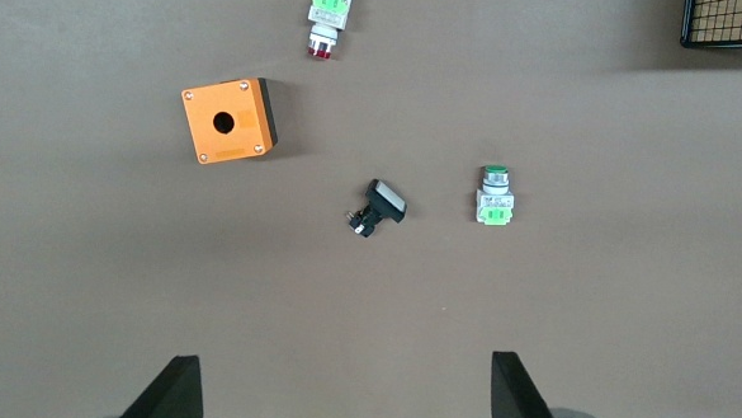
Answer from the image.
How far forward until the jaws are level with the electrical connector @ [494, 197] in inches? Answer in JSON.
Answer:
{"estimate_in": 15.4}
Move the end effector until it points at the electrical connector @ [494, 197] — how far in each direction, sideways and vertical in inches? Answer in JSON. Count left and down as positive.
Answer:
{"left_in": -5.4, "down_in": -0.2}
